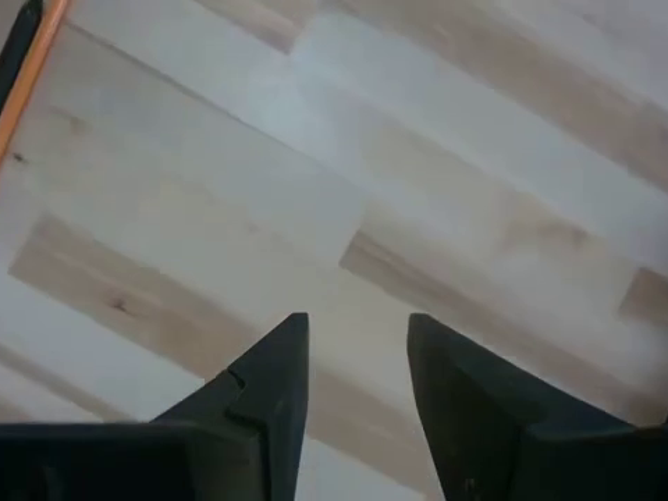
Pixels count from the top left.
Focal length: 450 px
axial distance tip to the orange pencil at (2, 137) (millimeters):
145
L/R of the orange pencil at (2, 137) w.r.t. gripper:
left
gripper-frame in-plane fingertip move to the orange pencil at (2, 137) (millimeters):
176 left, 30 up
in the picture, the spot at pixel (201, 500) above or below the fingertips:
below
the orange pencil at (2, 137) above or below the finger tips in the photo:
above
